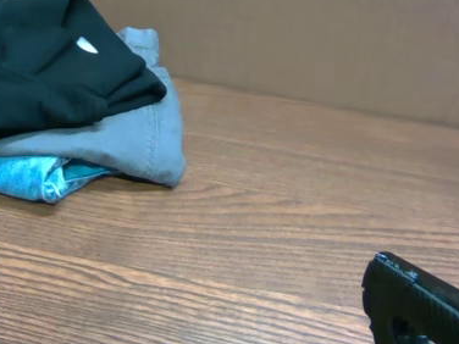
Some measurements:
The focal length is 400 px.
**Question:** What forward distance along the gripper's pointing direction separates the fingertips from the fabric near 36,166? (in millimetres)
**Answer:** Estimated 205 millimetres.

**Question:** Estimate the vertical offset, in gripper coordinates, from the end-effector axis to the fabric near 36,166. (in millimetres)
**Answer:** The TCP, moving up or down in the gripper frame to center on the fabric near 36,166, needs to go 99 millimetres down.

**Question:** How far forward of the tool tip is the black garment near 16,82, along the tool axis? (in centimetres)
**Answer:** Estimated 24.5 centimetres.

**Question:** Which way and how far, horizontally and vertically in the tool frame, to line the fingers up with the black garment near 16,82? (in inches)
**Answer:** It's 5.4 inches to the left and 1.6 inches down.

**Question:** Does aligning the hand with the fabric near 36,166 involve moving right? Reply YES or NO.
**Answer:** NO.

